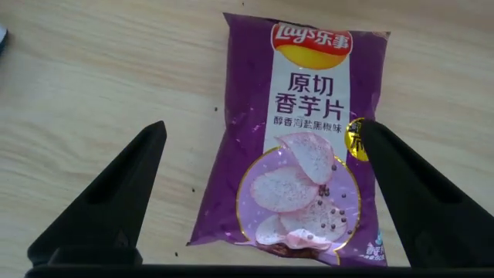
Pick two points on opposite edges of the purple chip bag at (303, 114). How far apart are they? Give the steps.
Real size ≈ 20.0 cm
Endpoints: (287, 256), (314, 28)
Apparent size = sqrt((314 - 287)^2 + (256 - 28)^2) = 230 px
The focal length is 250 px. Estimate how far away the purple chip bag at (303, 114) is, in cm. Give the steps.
Distance = focal length * real size / apparent size = 250 * 20.0 / 230 = 21.7 cm
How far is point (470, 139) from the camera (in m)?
0.265
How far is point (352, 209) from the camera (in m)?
0.195
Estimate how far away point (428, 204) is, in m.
0.074
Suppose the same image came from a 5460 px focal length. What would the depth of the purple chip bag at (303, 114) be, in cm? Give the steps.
Distance = focal length * real size / apparent size = 5460 * 20.0 / 230 = 474.8 cm
